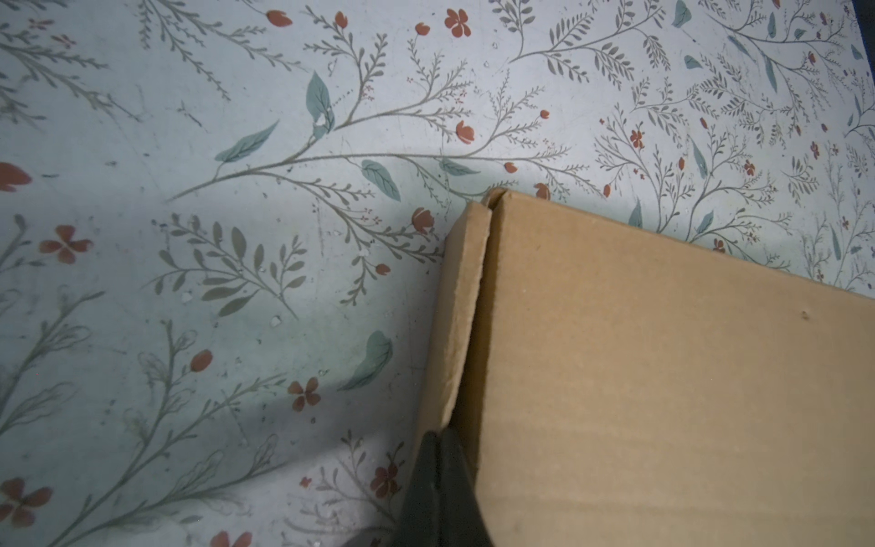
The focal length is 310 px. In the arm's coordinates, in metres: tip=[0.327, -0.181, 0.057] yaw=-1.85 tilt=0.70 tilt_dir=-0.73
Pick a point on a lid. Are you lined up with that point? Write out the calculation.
Lid: pixel (663, 379)
Spot straight below the gripper: (398, 412)
Gap right in the picture: about 0.104 m
Gap up in the picture: about 0.014 m
Picture right, in the arm's axes = (cos(yaw), sin(yaw)) = (cos(-1.85), sin(-1.85)) = (-0.276, -0.961)
Picture up, in the arm's axes = (-sin(yaw), cos(yaw)) = (0.961, -0.276)
Move = gap right * picture right + gap up * picture up = 0.104 * (-0.276, -0.961) + 0.014 * (0.961, -0.276) = (-0.015, -0.104) m
New position = tip + move = (0.327, -0.181) + (-0.015, -0.104) = (0.312, -0.285) m
Distance to move = sqrt((-0.015)^2 + (-0.104)^2) = 0.105 m
Lined up (within 0.02 m)? 0.105 >= 0.02, so no
